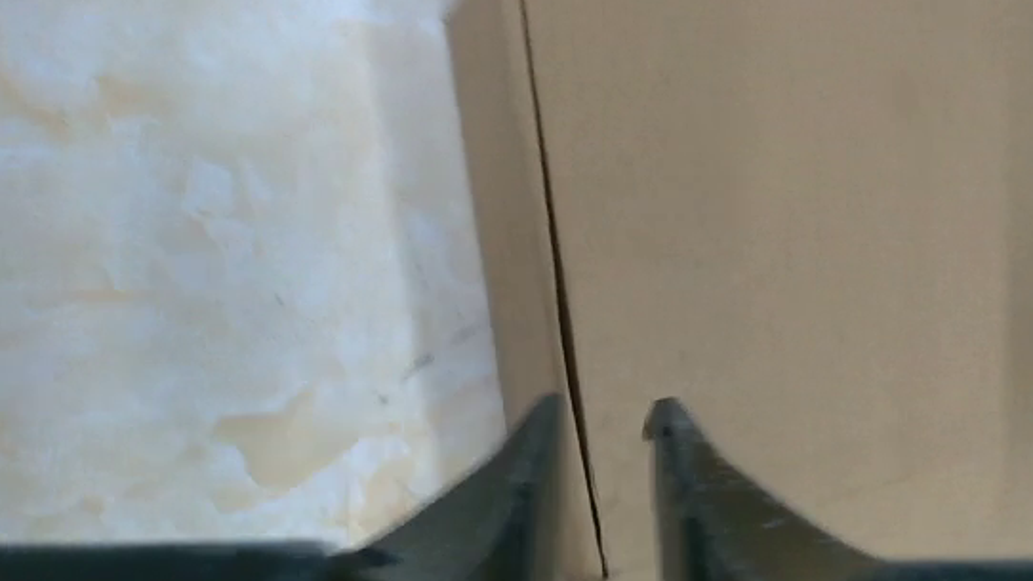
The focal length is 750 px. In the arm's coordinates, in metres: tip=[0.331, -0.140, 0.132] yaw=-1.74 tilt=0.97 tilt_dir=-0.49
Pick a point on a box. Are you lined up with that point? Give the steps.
Box: at (799, 187)
Going straight down, the gripper lands at: (475, 386)
Gap right in the image ≈ 0.089 m
Gap up in the image ≈ 0.064 m
Image right, in the arm's axes = (cos(yaw), sin(yaw)) = (cos(-1.74), sin(-1.74)) = (-0.168, -0.986)
Image up, in the arm's axes = (-sin(yaw), cos(yaw)) = (0.986, -0.168)
Move = gap right * image right + gap up * image up = 0.089 * (-0.168, -0.986) + 0.064 * (0.986, -0.168) = (0.048, -0.099) m
Target = tip + move = (0.331, -0.140) + (0.048, -0.099) = (0.379, -0.239) m
Distance to move = sqrt(0.048^2 + (-0.099)^2) = 0.110 m
Lined up (within 0.02 m)? 0.110 >= 0.02, so no
